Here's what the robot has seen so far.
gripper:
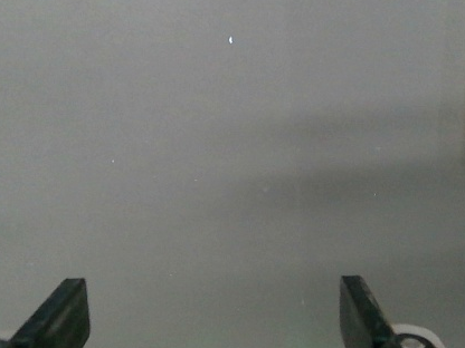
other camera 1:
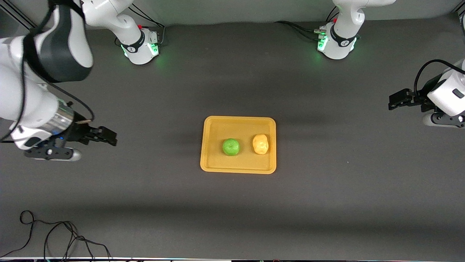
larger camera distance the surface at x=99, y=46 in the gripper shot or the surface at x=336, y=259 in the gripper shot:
the surface at x=336, y=259 in the gripper shot
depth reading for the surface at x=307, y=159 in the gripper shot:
56.5 cm
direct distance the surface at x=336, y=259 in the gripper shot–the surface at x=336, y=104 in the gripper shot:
22.1 cm
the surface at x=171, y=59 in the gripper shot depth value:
52.4 cm
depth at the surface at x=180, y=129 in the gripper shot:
55.4 cm
